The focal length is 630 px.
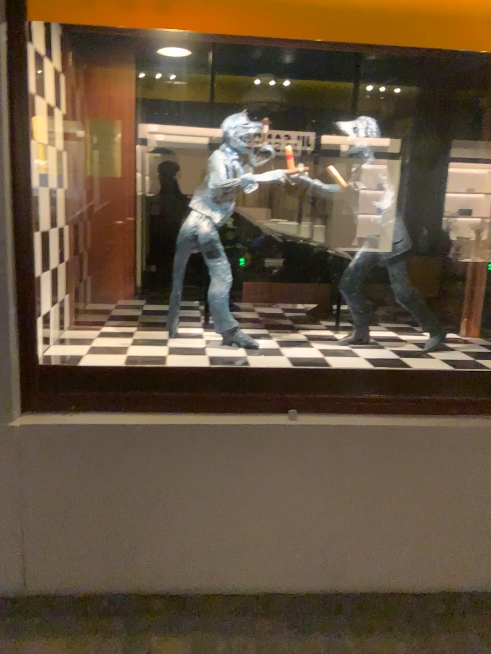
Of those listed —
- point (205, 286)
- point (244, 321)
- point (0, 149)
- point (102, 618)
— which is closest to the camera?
point (0, 149)

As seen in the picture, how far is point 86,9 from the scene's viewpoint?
196cm

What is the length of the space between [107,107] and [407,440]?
196 cm

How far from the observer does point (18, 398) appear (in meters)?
2.10

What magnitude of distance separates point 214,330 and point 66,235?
0.92 meters

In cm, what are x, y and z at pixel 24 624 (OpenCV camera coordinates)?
(-71, 96, 203)

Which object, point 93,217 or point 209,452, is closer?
point 209,452

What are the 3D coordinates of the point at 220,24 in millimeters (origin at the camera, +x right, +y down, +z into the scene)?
(-77, -948, 1996)

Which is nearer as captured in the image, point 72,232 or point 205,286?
point 205,286

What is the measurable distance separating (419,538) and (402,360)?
659 millimetres

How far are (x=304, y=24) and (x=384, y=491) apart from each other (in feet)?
5.24

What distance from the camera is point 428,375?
233 cm

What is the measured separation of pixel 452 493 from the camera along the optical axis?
2.29m

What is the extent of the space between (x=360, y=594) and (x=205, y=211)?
58.6 inches

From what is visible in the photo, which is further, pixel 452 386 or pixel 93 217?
pixel 93 217

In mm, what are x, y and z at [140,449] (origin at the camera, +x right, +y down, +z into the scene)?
(-355, 414, 2132)

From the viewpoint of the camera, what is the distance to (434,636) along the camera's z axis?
82.6 inches

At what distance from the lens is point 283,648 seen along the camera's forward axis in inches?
78.4

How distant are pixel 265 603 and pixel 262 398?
718 mm

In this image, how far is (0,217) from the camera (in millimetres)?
1937

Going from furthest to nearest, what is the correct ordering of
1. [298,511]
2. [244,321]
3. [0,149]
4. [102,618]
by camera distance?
[244,321] > [298,511] > [102,618] > [0,149]

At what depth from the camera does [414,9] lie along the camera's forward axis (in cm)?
204

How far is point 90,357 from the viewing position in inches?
88.3
